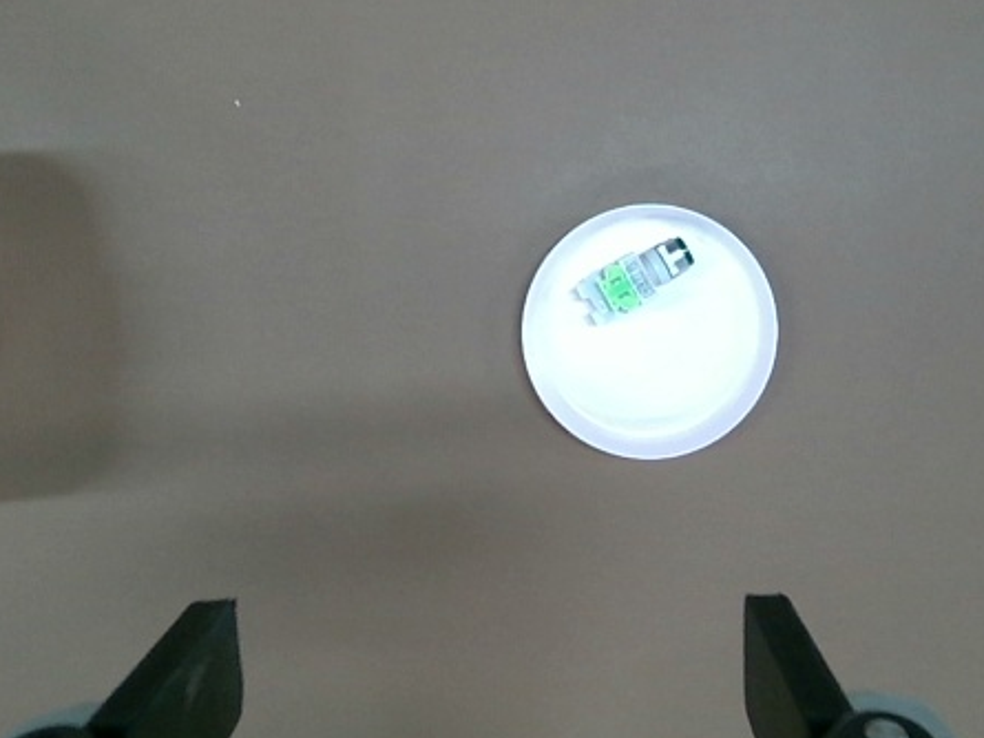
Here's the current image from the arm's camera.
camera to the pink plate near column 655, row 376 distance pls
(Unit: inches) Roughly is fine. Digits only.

25

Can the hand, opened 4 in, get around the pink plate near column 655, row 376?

no

